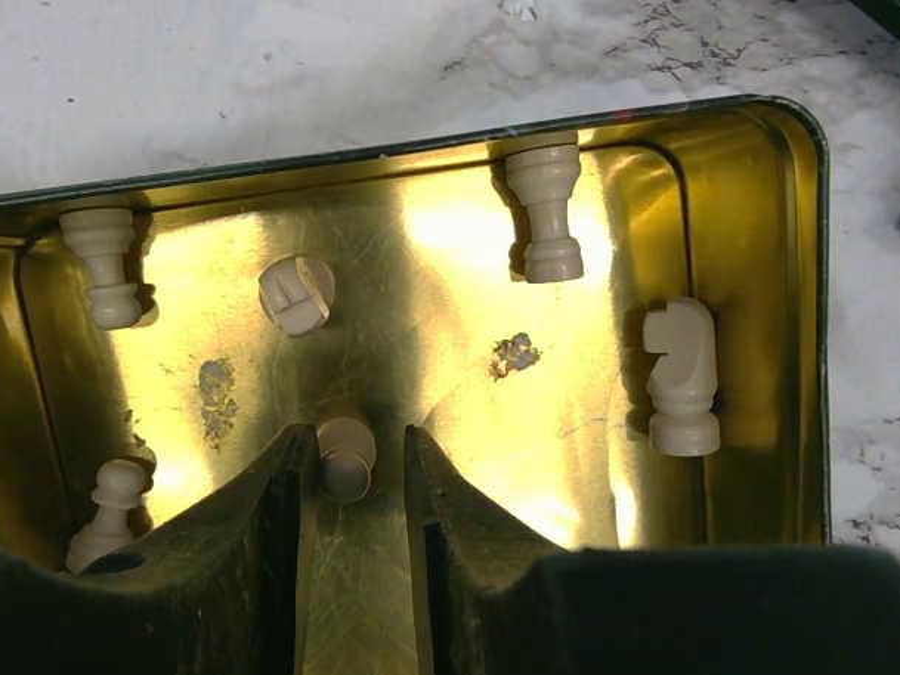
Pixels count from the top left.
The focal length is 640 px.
The gold tin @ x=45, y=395 lies ahead of the gripper tips, along the gripper axis, by 1.2 cm.
